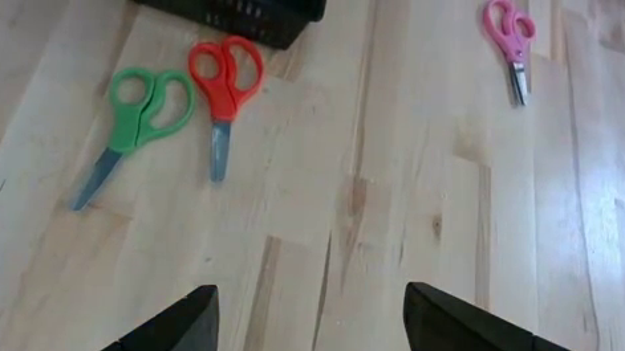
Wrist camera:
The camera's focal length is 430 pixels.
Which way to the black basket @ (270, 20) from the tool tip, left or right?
Left.

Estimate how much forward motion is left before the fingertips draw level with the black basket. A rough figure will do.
24 cm.

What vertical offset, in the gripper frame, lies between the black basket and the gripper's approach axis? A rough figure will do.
Up: 9 cm.

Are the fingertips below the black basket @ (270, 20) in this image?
Yes.

